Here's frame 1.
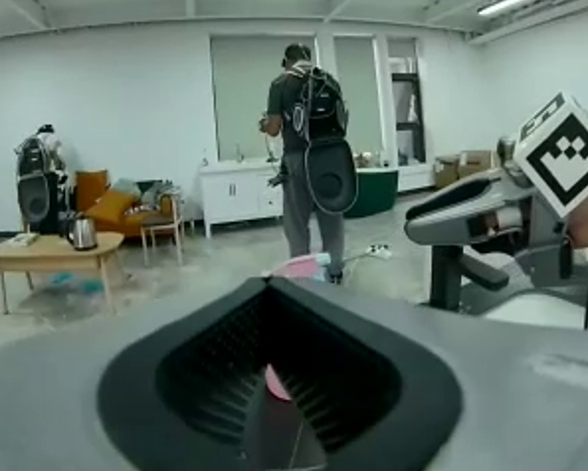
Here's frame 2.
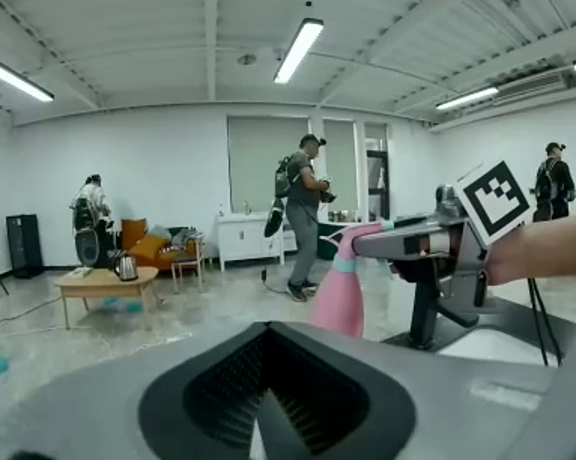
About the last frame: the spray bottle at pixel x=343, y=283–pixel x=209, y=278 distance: 2.97 metres
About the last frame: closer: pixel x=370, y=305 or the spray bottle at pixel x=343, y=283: the spray bottle at pixel x=343, y=283
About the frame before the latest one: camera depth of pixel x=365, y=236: 3.24 metres
